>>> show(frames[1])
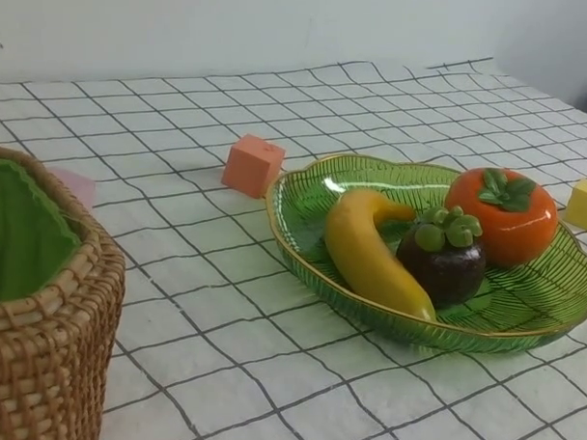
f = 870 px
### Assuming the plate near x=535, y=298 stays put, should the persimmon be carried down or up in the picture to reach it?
down

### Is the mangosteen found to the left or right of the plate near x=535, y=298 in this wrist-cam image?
left

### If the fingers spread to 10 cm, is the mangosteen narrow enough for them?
Yes.

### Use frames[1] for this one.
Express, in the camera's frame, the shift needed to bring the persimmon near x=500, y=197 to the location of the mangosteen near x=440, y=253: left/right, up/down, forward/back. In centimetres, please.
left: 5.3, down: 3.5, back: 7.4

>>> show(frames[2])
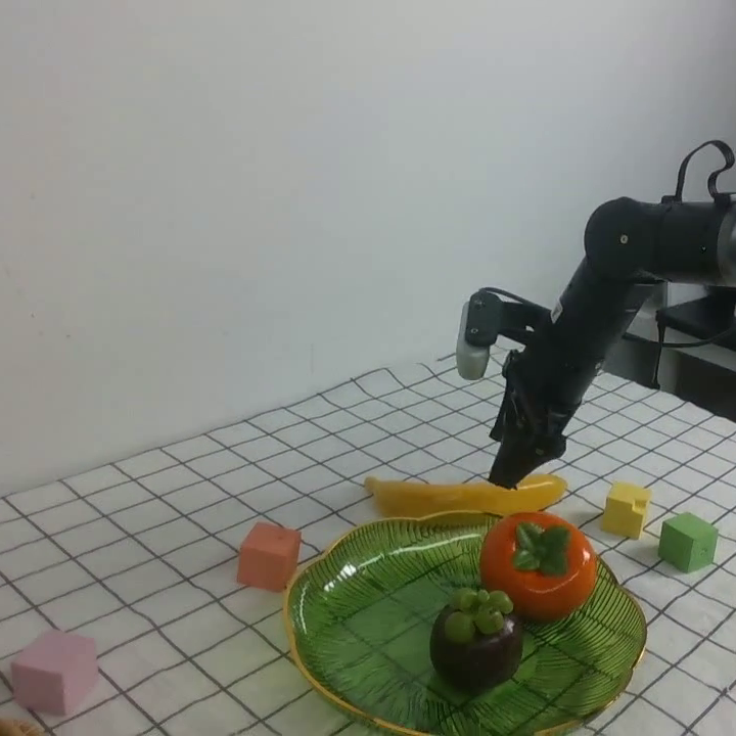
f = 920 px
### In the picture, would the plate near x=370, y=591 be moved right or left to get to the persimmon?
right

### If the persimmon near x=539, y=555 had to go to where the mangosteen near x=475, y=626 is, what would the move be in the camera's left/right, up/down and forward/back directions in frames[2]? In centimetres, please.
left: 4.6, down: 3.3, back: 7.3

